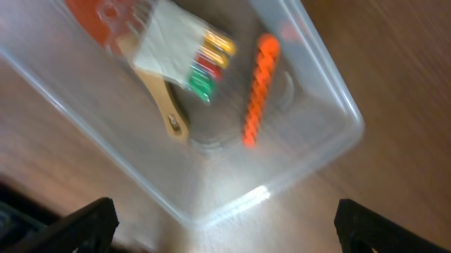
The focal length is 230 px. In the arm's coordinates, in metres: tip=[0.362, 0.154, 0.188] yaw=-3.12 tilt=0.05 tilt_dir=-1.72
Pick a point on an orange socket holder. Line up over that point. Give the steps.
Orange socket holder: pixel (268, 42)
Where the gripper would land: (223, 94)
Gap right in the picture: about 0.046 m
Gap up in the picture: about 0.060 m
Picture right, in the arm's axes = (cos(yaw), sin(yaw)) = (cos(-3.12), sin(-3.12)) = (-1.000, -0.022)
Picture up, in the arm's axes = (-sin(yaw), cos(yaw)) = (0.022, -1.000)
Move = gap right * picture right + gap up * picture up = 0.046 * (-1.000, -0.022) + 0.060 * (0.022, -1.000) = (-0.045, -0.061) m
Goal = tip + move = (0.362, 0.154) + (-0.045, -0.061) = (0.317, 0.093) m
Length of the move = sqrt((-0.045)^2 + (-0.061)^2) = 0.076 m
Lined up already (within 0.02 m)? 0.076 >= 0.02, so no
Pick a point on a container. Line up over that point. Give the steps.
Container: pixel (208, 178)
Where the gripper would land: (223, 94)
Gap right in the picture: about -0.019 m
Gap up in the picture: about -0.123 m
Picture right, in the arm's axes = (cos(yaw), sin(yaw)) = (cos(-3.12), sin(-3.12)) = (-1.000, -0.022)
Picture up, in the arm's axes = (-sin(yaw), cos(yaw)) = (0.022, -1.000)
Move = gap right * picture right + gap up * picture up = -0.019 * (-1.000, -0.022) + (-0.123) * (0.022, -1.000) = (0.016, 0.123) m
Goal = tip + move = (0.362, 0.154) + (0.016, 0.123) = (0.378, 0.277) m
Length of the move = sqrt(0.016^2 + 0.123^2) = 0.124 m
Lined up already (within 0.02 m)? 0.124 >= 0.02, so no
